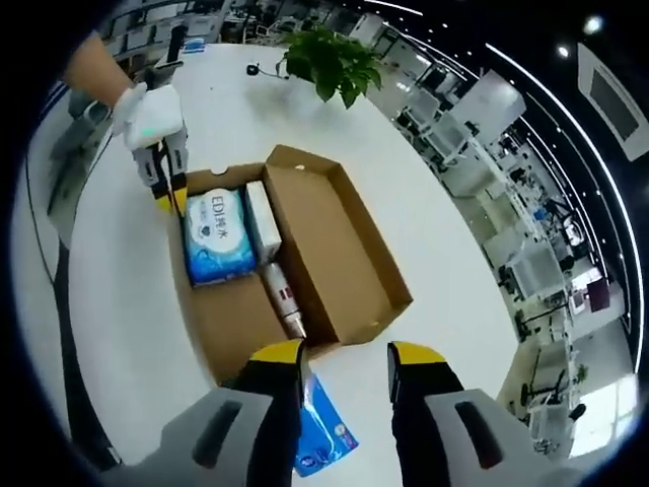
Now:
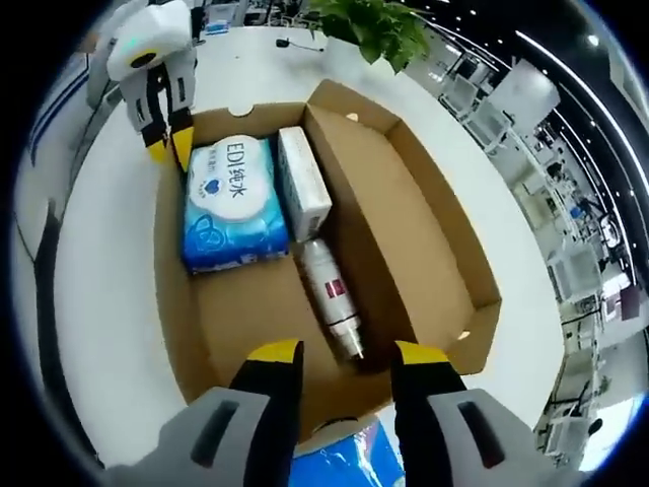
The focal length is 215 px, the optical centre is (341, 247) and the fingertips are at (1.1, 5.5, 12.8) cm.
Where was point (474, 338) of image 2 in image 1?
[378, 326]
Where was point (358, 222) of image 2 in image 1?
[296, 254]
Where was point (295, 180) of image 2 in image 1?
[258, 224]
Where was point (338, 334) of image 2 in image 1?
[289, 322]
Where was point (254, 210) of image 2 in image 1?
[233, 246]
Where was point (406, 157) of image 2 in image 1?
[341, 194]
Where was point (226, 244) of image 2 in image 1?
[218, 268]
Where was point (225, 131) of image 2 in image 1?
[209, 185]
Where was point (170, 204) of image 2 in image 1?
[176, 239]
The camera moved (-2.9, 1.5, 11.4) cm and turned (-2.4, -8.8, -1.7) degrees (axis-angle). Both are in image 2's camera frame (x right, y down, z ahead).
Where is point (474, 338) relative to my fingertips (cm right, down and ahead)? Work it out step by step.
Match in image 1: (378, 326)
Lens distortion: too large to triangulate
Depth ~ 15.4 cm
Right of the camera ~ 12.0 cm
Down from the camera ~ 8.2 cm
Offset = (right, down, depth) - fingertips = (12.0, 8.2, 15.4) - (1.1, 5.5, 12.8) = (10.9, 2.7, 2.6) cm
Would closing now pinch that exact spot? no
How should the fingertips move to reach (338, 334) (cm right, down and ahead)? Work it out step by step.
Match in image 1: (289, 322)
Lens distortion: too large to triangulate
Depth ~ 18.1 cm
Right of the camera ~ -0.3 cm
Down from the camera ~ 7.7 cm
Offset = (right, down, depth) - fingertips = (-0.3, 7.7, 18.1) - (1.1, 5.5, 12.8) = (-1.4, 2.2, 5.3) cm
Would closing now pinch that exact spot? no
